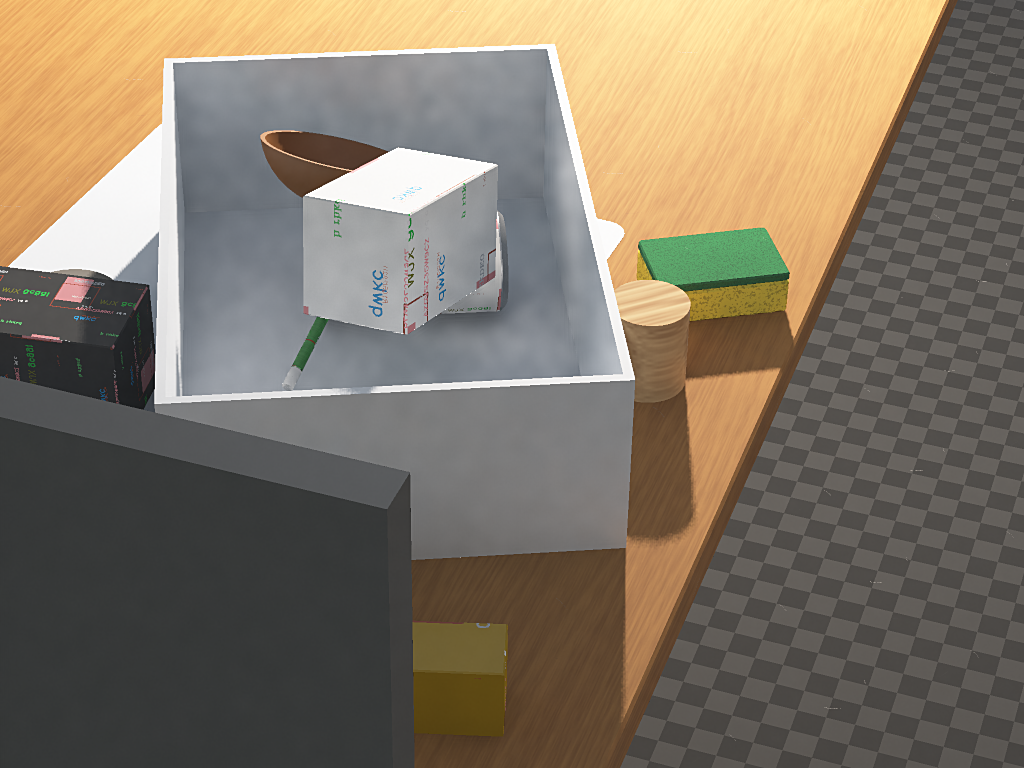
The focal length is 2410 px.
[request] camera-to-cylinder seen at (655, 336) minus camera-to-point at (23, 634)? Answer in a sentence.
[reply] Along the viewing axis, the cylinder seen at (655, 336) lies beyond the point at (23, 634) by 61 centimeters.
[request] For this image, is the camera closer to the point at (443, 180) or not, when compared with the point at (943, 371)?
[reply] Yep.
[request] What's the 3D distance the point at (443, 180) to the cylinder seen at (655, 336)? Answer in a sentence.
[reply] The estimated distance from the cylinder seen at (655, 336) to the point at (443, 180) is 16 centimeters.
